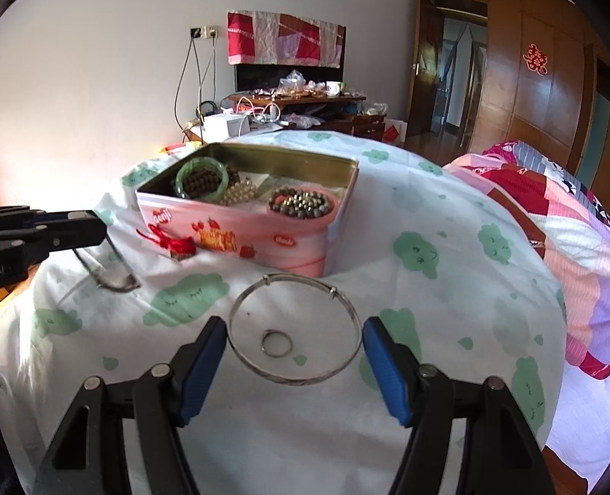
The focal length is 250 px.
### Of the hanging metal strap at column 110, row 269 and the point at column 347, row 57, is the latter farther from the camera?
Yes.

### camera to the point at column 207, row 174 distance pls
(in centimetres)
Approx. 27.8 centimetres.

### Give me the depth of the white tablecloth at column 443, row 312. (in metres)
Approx. 0.169 metres.

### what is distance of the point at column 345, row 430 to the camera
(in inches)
Approx. 4.2 inches.

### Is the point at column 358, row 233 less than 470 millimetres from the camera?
Yes.

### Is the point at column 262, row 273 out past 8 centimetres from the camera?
Yes.

